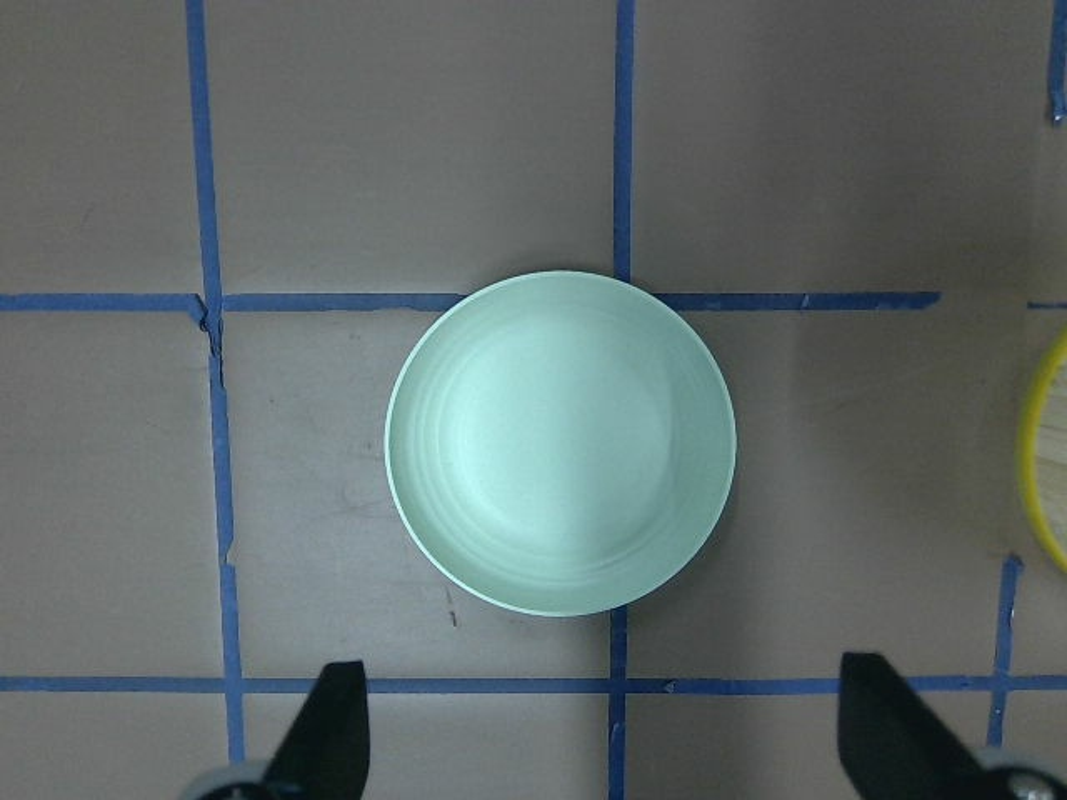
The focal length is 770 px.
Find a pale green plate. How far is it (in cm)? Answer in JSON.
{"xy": [561, 440], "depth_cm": 46.0}
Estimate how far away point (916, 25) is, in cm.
43.4
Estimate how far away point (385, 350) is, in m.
0.459
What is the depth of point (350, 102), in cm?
43.9
